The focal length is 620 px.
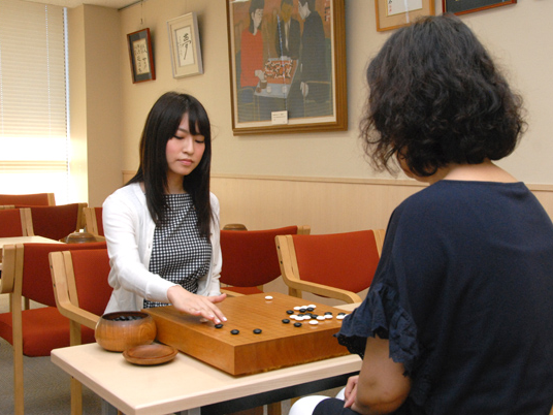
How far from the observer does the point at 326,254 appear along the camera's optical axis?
9.01 feet

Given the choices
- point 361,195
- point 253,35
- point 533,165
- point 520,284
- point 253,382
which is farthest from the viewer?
point 253,35

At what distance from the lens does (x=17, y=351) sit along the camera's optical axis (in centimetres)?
246

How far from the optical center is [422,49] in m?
1.00

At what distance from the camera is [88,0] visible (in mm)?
6392

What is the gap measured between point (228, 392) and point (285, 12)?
11.6ft

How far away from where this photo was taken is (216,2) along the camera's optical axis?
5.14 meters

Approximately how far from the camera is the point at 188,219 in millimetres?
2106

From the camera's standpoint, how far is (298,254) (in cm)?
267

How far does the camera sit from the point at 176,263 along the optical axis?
2.05m

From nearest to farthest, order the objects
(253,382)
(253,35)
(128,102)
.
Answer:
(253,382) < (253,35) < (128,102)

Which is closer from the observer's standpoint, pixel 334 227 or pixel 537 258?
pixel 537 258

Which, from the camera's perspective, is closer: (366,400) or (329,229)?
(366,400)

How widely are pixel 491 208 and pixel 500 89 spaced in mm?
215

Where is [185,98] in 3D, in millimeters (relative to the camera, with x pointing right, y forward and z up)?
(-299, 2033, 357)

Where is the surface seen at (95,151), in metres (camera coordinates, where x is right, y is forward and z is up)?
(-1.93, 6.61, 0.60)

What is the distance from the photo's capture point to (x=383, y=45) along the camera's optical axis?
1.07m

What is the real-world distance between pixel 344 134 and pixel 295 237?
146 cm

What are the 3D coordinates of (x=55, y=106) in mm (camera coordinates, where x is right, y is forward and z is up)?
(-2416, 6778, 1098)

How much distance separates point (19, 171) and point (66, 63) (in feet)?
4.29

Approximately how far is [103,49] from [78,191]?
1.56 m

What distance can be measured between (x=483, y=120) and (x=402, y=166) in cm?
15
